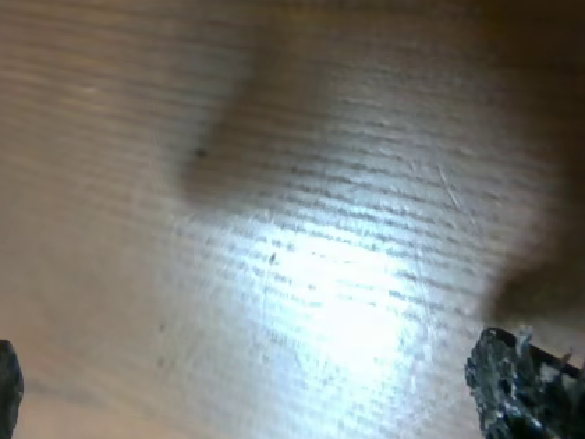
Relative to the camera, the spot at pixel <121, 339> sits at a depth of 15.3 centimeters.
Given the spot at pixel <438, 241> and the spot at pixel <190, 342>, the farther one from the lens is the spot at pixel <190, 342>.
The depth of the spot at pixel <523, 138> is 9.1 centimeters.
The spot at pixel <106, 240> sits 13.6 centimeters from the camera.
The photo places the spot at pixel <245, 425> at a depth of 15.0 centimeters.
